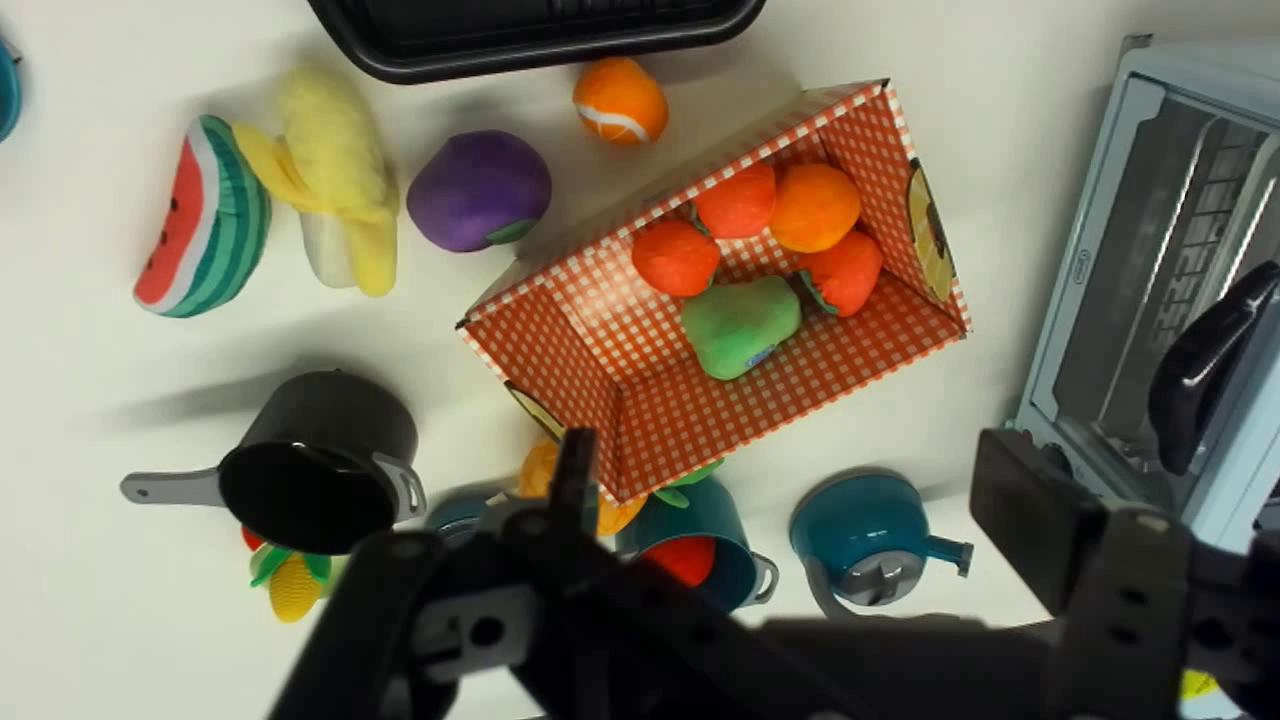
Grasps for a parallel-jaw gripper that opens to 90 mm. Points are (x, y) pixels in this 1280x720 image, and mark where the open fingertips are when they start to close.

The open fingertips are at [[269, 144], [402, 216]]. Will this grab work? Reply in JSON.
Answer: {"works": false, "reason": "slips"}

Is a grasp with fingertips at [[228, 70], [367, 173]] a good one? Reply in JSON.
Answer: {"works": false, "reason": "finger_hits_object"}

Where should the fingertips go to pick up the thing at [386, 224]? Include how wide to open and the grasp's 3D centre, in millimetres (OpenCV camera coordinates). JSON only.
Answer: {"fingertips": [[277, 206], [400, 156]], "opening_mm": 80, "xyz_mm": [-177, -104, 428]}

